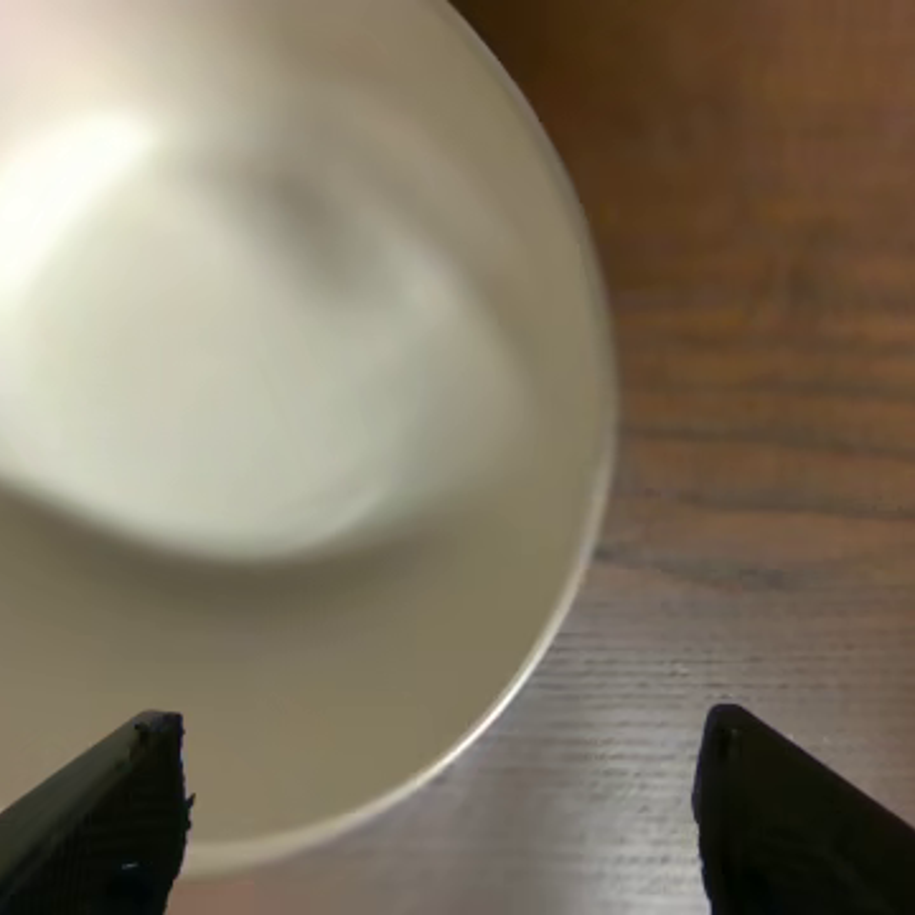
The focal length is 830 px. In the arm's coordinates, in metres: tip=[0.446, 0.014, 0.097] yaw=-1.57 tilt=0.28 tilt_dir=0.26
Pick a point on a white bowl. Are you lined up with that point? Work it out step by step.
White bowl: at (29, 542)
Going straight down, the gripper lands at: (450, 514)
Error right in the picture ≈ -0.103 m
Error up in the picture ≈ -0.009 m
Picture right, in the arm's axes = (cos(yaw), sin(yaw)) = (cos(-1.57), sin(-1.57)) = (0.001, -1.000)
Picture up, in the arm's axes = (-sin(yaw), cos(yaw)) = (1.000, 0.001)
Move = error right · picture right + error up · picture up = -0.103 · (0.001, -1.000) + (-0.009) · (1.000, 0.001) = (-0.009, 0.103) m
Target = tip + move = (0.446, 0.014) + (-0.009, 0.103) = (0.437, 0.117) m
Length of the move = √((-0.009)² + 0.103²) = 0.103 m
Lined up (within 0.02 m)? 0.103 ≥ 0.02, so no
